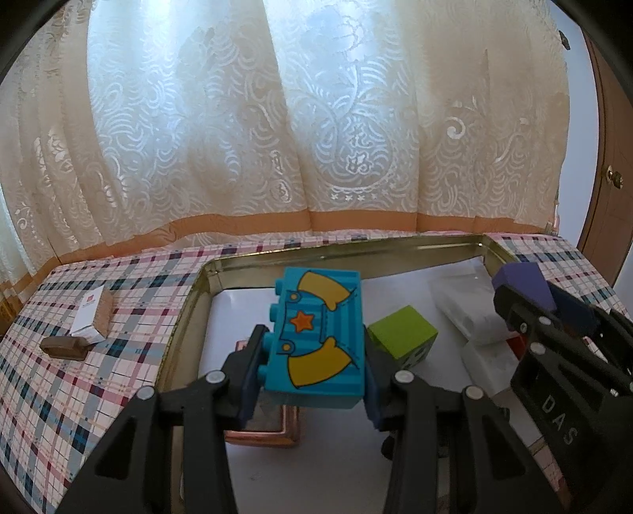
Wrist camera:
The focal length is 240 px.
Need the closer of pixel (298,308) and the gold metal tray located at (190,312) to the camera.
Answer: Pixel (298,308).
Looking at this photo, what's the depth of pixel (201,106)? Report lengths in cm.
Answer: 22.4 centimeters.
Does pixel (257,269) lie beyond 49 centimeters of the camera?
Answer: No.
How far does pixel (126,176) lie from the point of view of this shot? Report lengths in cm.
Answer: 25.4 centimeters.
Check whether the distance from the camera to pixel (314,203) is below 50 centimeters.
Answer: Yes.
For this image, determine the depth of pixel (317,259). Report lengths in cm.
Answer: 21.7 centimeters.
